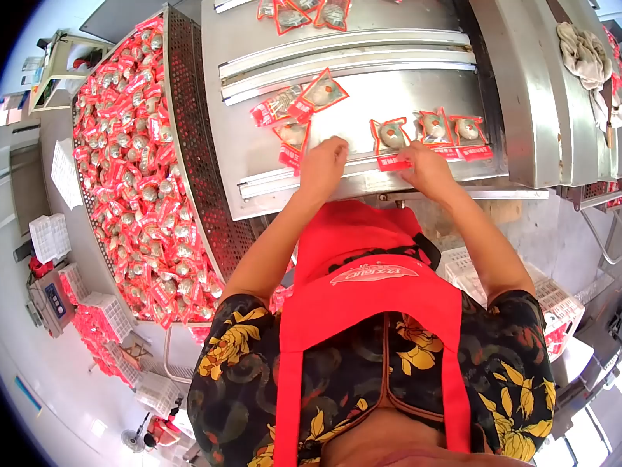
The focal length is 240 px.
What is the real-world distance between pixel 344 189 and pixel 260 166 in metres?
0.212

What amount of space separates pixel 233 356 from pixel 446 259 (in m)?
1.470

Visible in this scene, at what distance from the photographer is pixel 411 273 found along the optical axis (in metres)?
0.282

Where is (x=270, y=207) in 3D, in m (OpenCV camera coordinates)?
(-0.100, -0.064, 0.579)

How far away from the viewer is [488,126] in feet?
1.449

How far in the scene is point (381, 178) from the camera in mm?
529

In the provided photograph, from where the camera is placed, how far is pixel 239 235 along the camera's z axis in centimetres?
86.2

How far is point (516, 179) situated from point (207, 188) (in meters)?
0.830

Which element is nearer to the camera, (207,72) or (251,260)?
(251,260)

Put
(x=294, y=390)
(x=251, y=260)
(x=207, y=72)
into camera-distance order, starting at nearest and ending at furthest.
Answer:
(x=294, y=390)
(x=251, y=260)
(x=207, y=72)

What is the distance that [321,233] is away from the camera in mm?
598

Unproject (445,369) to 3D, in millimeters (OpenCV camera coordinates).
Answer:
(122, 130, 171)

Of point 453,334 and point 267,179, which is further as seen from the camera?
point 267,179

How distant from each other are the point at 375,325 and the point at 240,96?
21.29 inches

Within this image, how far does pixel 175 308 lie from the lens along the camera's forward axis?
31.24 inches

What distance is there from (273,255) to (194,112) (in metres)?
0.581

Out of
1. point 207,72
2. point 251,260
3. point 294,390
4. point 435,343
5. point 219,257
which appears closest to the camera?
point 294,390

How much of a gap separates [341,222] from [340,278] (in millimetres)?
349

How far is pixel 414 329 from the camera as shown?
228mm

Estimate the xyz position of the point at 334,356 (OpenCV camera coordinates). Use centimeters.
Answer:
(2.1, 12.3, 21.6)

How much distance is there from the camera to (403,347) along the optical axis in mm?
203

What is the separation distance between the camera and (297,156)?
0.470 m
